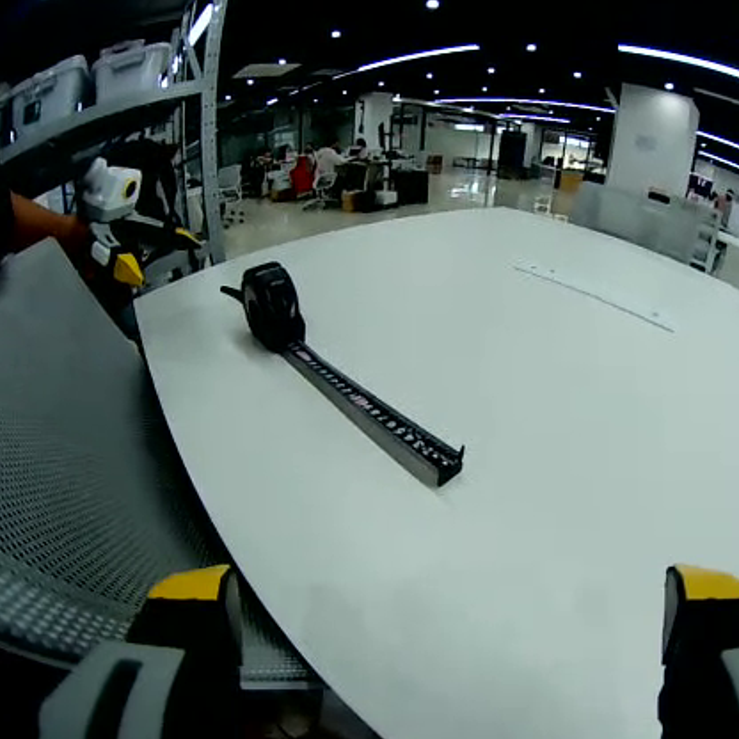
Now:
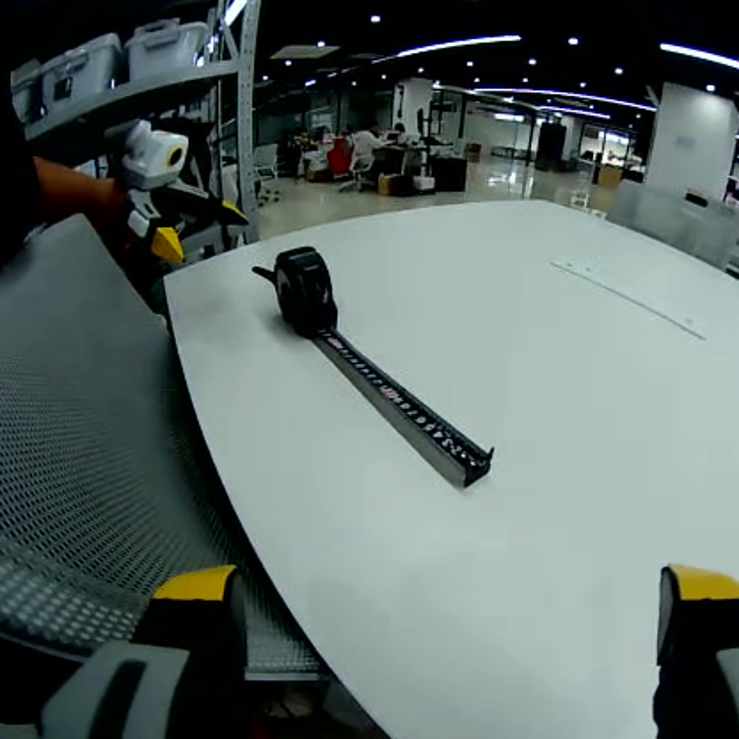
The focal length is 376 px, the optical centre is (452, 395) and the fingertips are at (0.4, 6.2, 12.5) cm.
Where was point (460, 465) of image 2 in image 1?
[433, 465]
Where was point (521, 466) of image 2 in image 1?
[497, 468]
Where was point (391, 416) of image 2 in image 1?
[362, 423]
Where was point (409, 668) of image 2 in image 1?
[400, 672]
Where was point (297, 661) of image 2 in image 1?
[289, 669]
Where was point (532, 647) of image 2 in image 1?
[522, 644]
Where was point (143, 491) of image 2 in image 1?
[123, 505]
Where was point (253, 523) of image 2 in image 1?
[232, 534]
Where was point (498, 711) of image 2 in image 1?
[494, 710]
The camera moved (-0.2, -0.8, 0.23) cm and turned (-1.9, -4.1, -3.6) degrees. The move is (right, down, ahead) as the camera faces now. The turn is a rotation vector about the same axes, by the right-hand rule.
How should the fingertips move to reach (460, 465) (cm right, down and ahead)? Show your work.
Same point in image 1: (433, 465)
Lens distortion: small
With the camera's turn undone = (433, 465) rotated by (1.9, 4.1, 3.6) degrees = (456, 452)
Disparity in y = 452 − 465 = -13 px
Pixels from centre = 452 − 395 = 57 px
Depth = (focal length × move down − pixels from centre × move ahead) / disparity = (376 × (-0.8) − 57 × 0.23) / (-13) = (-300.8 − 13.11) / (-13) = -313.91 / (-13) = 24.1 cm
Right of the camera = (x − centre x) × depth / focal length = (460 − 452) × 24.1 / 376 = 0.5 cm
Down from the camera = (y − centre y) × depth / focal length = (465 − 395) × 24.1 / 376 = 4.5 cm
Offset = (right, down, depth) − fingertips = (0.5, 4.5, 24.1) − (0.4, 6.2, 12.5) = (0.1, -1.7, 11.6) cm
Is that point where the fingertips would close? no
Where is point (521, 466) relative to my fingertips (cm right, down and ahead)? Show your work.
Same point in image 1: (497, 468)
Lens distortion: small
With the camera's turn undone = (497, 468) rotated by (1.9, 4.1, 3.6) degrees = (520, 459)
Disparity in y = 459 − 466 = -7 px, too small to triangulate
Depth ≈ 26.7 cm
Right of the camera = (x − centre x) × depth / focal length = (521 − 452) × 26.7 / 376 = 4.9 cm
Down from the camera = (y − centre y) × depth / focal length = (466 − 395) × 26.7 / 376 = 5.0 cm
Offset = (right, down, depth) − fingertips = (4.9, 5.0, 26.7) − (0.4, 6.2, 12.5) = (4.5, -1.2, 14.2) cm
Is that point where the fingertips would close? no
